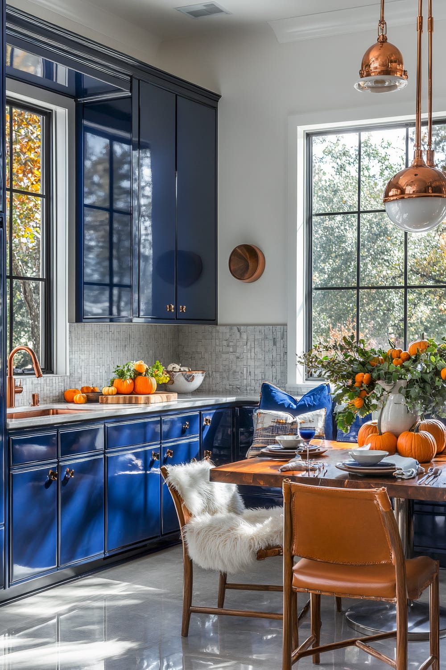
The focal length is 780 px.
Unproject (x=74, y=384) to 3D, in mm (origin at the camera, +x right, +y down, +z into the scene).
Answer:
(-997, 333, 5195)

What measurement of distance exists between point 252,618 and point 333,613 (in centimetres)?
39

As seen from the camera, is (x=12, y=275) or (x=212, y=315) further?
(x=212, y=315)

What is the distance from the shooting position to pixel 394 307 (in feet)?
17.9

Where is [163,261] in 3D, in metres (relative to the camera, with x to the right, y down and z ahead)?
(-0.42, -0.51, 5.47)

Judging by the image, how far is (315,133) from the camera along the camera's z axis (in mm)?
5719

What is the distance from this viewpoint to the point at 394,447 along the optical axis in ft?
11.1

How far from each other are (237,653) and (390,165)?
355 cm

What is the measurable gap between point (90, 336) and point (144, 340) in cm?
66

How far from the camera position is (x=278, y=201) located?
19.0 ft

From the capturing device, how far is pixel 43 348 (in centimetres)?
509

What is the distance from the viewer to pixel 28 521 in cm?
390

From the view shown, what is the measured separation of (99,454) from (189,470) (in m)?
1.01

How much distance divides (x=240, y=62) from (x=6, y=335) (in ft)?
10.5

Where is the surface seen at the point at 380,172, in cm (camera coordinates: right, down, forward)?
(111, -115, 549)

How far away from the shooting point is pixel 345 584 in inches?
102

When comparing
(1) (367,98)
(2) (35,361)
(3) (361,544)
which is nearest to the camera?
(3) (361,544)

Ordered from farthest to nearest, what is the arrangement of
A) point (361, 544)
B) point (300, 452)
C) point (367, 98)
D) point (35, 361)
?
point (367, 98) > point (35, 361) > point (300, 452) > point (361, 544)

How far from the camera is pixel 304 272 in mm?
5758

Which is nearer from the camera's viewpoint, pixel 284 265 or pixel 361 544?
pixel 361 544

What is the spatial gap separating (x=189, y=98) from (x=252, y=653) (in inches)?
155

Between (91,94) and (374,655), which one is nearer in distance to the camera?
(374,655)

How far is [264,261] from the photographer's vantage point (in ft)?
19.2
